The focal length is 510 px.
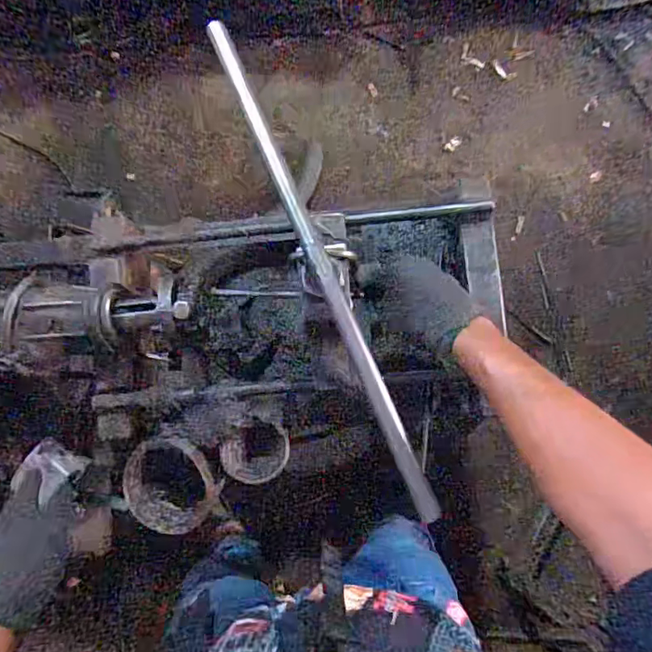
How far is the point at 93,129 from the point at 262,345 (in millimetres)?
1222

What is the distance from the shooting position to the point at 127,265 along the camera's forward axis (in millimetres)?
698

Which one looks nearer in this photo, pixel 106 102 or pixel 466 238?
pixel 466 238

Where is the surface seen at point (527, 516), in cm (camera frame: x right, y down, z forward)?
(15.4, 14.6, 38.9)

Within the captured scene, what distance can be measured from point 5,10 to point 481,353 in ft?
5.496

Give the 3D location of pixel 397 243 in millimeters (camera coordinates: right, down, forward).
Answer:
(99, -115, 709)

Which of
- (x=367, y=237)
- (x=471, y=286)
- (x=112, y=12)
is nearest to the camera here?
(x=471, y=286)

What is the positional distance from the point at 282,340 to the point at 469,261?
0.841 ft

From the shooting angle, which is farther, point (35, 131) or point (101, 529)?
point (35, 131)

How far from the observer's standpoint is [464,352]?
46.5cm

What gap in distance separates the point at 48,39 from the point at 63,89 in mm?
134

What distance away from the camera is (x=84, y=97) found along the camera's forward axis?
4.898 ft

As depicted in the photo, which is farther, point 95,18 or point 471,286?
point 95,18

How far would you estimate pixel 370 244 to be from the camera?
2.323 ft

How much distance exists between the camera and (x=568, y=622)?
342 millimetres

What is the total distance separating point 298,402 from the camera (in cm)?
67.1

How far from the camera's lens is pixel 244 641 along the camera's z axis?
0.457 metres

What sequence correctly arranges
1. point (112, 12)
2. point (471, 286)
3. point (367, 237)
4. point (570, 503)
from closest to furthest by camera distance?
point (570, 503) < point (471, 286) < point (367, 237) < point (112, 12)

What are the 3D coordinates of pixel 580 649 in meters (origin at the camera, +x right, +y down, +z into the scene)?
(0.165, 0.209, 0.330)

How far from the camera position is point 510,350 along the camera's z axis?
452 millimetres

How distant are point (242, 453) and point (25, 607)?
35.7 cm

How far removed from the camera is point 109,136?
151.1cm

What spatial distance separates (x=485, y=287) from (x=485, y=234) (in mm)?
67
